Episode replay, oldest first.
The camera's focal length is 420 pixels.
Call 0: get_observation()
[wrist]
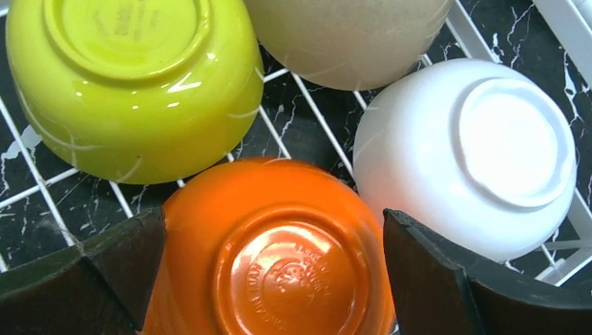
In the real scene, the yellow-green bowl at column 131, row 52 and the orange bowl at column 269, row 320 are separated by 11 centimeters, point to point.
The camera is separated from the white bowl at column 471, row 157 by 17 centimeters.
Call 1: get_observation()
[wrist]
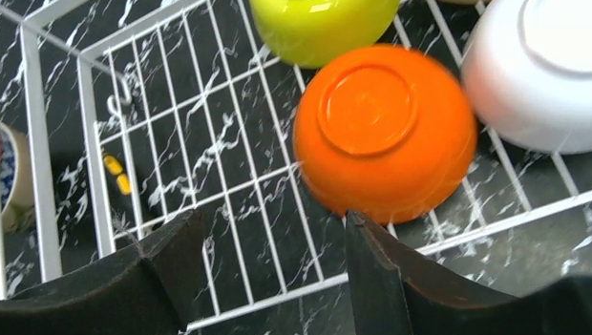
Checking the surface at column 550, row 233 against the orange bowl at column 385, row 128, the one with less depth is the orange bowl at column 385, row 128.
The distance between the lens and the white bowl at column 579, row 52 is 20 centimeters.
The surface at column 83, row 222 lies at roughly 40 centimeters from the camera.
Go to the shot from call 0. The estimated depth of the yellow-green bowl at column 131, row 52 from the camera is 15 centimeters.
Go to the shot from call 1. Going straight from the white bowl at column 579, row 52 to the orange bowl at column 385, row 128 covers 10 centimeters.
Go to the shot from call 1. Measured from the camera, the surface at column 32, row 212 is 38 centimeters away.
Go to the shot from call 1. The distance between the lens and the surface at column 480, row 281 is 28 centimeters.
